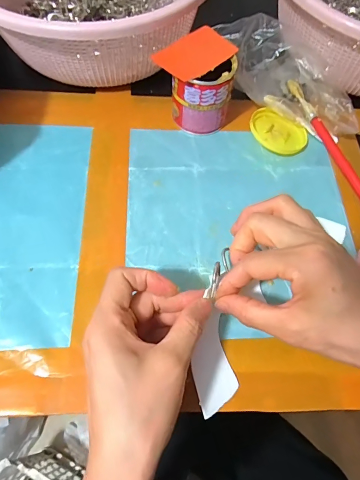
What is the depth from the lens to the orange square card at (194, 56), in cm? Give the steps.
Opposite edges: (151, 57), (237, 49)
Real span across the line of sight ≈ 8.8 cm
Span in the image = √((237 − 151)² + (57 − 49)²) = 86 px
Focal length ≈ 330 px
Depth = focal length × real span / span in the image = 330 × 8.8 / 86 = 33.8 cm
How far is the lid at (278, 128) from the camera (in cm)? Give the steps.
Opposite edges: (250, 118), (306, 147)
Real span across the line of sight ≈ 7.2 cm
Span in the image = √((306 − 250)² + (147 − 118)²) = 63 px
Depth = focal length × real span / span in the image = 330 × 7.2 / 63 = 37.7 cm
